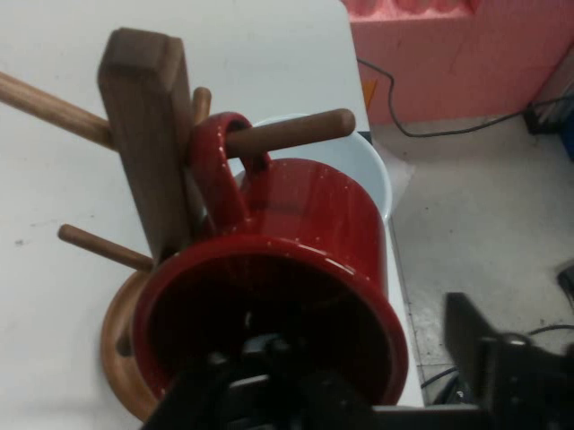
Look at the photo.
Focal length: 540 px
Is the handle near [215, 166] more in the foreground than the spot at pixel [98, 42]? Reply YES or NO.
YES
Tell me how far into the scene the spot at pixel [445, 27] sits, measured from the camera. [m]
1.00m
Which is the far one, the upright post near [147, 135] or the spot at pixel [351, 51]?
the spot at pixel [351, 51]
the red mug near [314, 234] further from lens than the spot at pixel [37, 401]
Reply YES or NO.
NO
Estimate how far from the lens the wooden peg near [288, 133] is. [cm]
18cm
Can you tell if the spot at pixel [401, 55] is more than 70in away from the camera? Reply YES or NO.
NO
